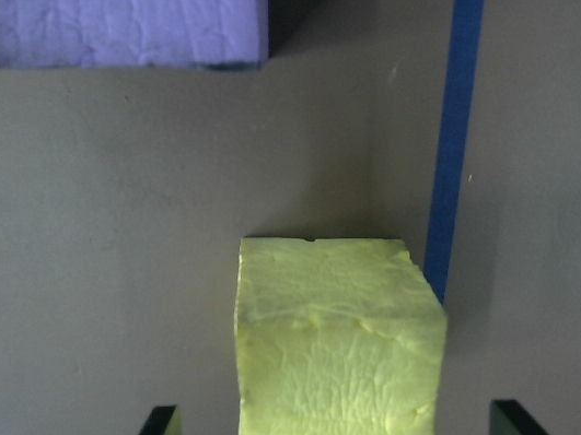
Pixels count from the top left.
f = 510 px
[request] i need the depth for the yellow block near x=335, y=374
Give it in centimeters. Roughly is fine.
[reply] Approximately 14 centimeters
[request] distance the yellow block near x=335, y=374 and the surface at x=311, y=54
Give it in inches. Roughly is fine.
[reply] Approximately 4 inches
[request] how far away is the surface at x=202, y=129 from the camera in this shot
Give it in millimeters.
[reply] Approximately 183 millimeters
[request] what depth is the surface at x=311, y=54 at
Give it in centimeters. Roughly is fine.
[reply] Approximately 17 centimeters
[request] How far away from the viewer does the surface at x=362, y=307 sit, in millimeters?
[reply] Approximately 147 millimeters
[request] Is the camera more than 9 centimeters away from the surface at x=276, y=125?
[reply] Yes
